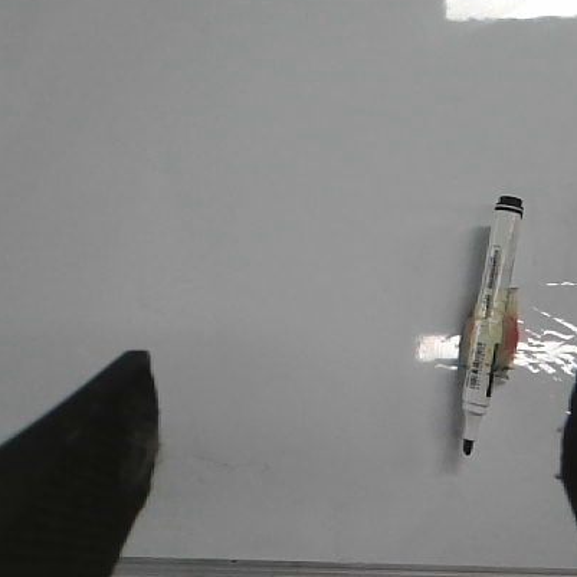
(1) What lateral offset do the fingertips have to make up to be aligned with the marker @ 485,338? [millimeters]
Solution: Right 68 mm
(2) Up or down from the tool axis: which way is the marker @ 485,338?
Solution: Down
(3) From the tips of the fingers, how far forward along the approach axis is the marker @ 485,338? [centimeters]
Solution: About 23.2 cm
